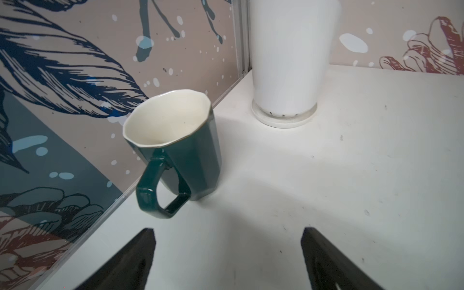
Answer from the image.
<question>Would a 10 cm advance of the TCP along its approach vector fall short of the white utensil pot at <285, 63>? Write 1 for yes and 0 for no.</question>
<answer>1</answer>
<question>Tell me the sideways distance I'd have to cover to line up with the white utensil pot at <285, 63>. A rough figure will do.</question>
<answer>7 cm right</answer>
